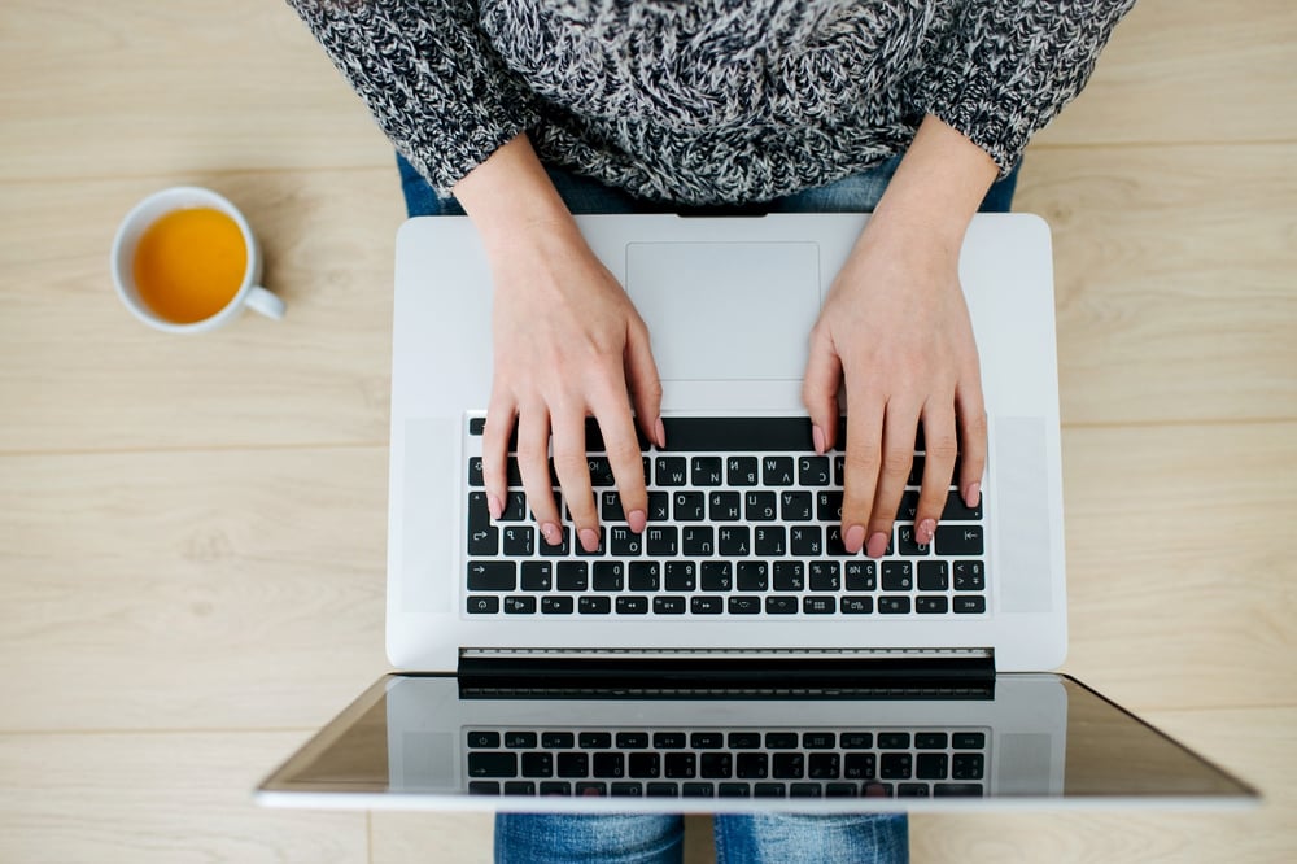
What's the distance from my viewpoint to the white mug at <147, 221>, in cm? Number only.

62.4

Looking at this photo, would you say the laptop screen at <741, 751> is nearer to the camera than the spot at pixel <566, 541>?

yep

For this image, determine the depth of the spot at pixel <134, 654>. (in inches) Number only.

25.6

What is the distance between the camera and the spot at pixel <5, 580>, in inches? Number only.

25.9

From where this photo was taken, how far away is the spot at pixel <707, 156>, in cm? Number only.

48.9

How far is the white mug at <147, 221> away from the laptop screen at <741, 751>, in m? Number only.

0.463

